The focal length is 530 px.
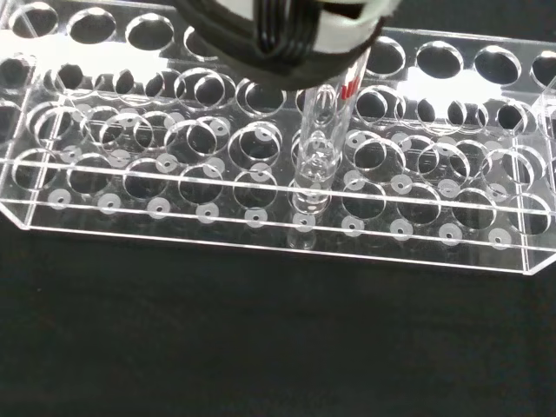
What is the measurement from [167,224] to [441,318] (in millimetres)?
139

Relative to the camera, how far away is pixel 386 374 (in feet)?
0.785

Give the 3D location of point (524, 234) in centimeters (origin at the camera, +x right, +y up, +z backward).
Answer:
(11.7, -1.2, -25.7)

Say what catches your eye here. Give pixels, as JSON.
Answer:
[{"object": "test tube", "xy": [318, 142]}]

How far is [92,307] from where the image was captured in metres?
0.247

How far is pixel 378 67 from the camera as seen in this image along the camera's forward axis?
0.236 meters

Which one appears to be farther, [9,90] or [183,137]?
[183,137]

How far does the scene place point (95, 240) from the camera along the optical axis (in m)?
0.260

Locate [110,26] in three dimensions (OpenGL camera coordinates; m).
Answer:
(-0.074, 0.080, -0.232)

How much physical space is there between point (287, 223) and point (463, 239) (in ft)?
0.285

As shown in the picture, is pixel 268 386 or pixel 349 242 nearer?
pixel 268 386

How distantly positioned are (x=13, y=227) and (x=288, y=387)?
0.154 meters

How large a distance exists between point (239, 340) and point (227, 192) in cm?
7.1

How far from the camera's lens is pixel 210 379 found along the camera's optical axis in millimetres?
236

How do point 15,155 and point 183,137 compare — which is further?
point 183,137

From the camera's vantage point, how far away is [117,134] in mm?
273

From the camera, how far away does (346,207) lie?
25.9 cm

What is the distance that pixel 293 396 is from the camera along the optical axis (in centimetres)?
23.4
